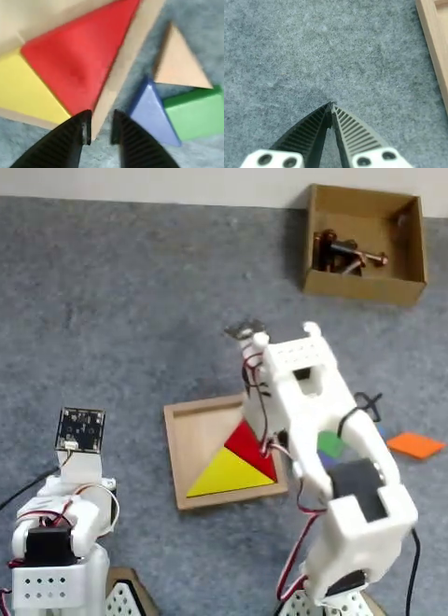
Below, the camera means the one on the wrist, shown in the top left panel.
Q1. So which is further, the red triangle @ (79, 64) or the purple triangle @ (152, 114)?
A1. the purple triangle

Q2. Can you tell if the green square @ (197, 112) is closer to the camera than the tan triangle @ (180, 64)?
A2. nope

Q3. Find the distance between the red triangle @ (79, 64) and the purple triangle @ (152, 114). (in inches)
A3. 2.3in

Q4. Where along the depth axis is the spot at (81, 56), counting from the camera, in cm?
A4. 11.6cm

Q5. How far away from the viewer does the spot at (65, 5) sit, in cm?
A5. 10.7cm

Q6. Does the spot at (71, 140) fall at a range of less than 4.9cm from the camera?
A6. nope

